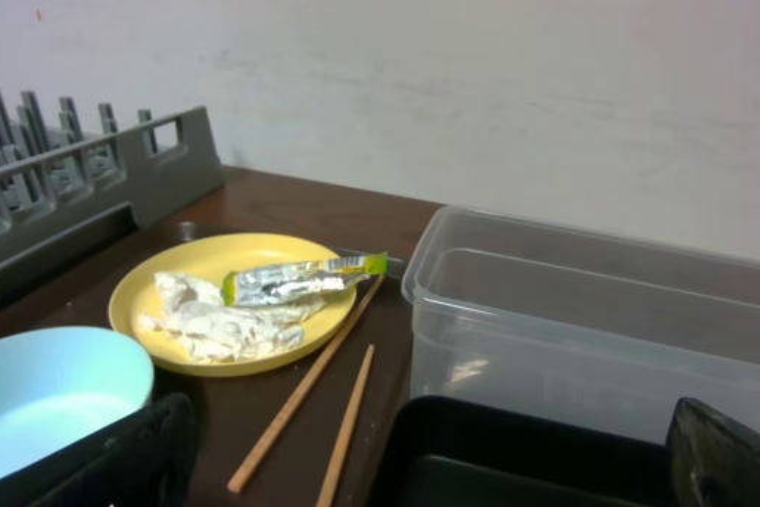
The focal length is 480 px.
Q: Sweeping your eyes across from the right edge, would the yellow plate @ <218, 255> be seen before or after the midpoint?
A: after
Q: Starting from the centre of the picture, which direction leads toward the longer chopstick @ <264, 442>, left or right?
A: left
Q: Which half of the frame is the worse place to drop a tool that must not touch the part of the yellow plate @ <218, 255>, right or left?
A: left
